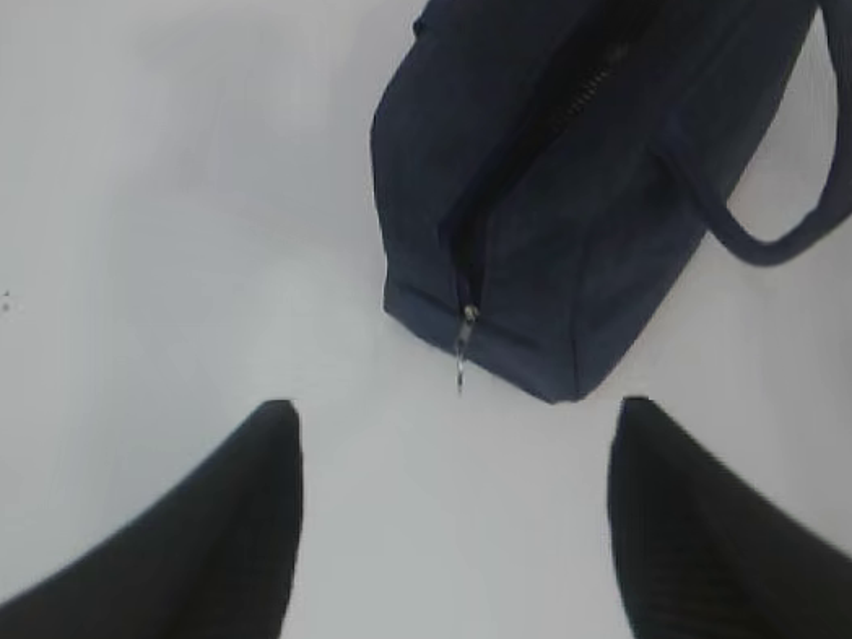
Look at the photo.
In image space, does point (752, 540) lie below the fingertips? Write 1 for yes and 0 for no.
1
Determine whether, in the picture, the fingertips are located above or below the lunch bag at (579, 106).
below
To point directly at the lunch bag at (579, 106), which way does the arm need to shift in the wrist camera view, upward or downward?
up
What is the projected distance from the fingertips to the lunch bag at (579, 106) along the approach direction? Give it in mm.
212
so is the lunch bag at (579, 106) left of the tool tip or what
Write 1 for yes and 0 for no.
0
